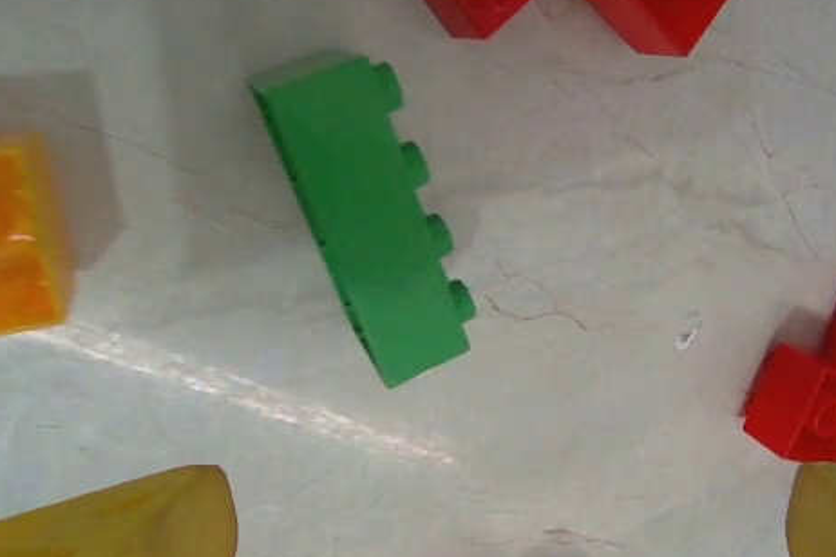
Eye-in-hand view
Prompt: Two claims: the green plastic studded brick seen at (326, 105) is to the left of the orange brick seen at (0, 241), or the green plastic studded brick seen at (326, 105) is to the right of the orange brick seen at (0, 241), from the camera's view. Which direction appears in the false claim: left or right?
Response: Left.

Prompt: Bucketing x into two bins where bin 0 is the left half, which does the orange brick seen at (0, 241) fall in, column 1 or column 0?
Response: Column 0.

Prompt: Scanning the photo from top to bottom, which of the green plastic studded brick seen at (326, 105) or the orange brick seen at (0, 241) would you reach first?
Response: The green plastic studded brick.

